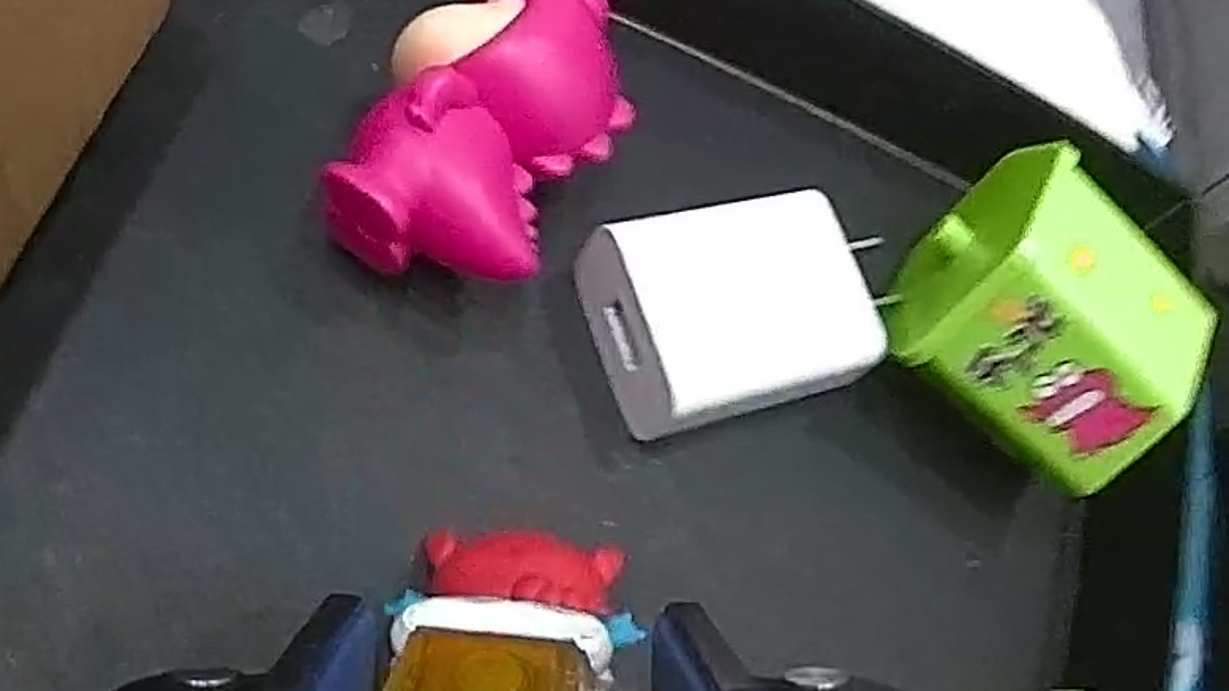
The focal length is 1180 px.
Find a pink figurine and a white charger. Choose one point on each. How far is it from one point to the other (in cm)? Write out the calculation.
Pink figurine: at (424, 181), depth ≈ 19.9 cm
White charger: at (714, 309), depth ≈ 21.0 cm
Difference across the image ≈ 5.6 cm
Depth difference = 21.0 - 19.9 = 1.1 cm
Total distance = √(difference across the image² + depth difference²) = √(5.6² + 1.1²) = 5.7 cm
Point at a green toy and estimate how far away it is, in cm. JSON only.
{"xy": [1038, 302], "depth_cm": 20.1}
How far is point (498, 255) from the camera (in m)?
0.203
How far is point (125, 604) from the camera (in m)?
0.186
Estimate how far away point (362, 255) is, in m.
0.214
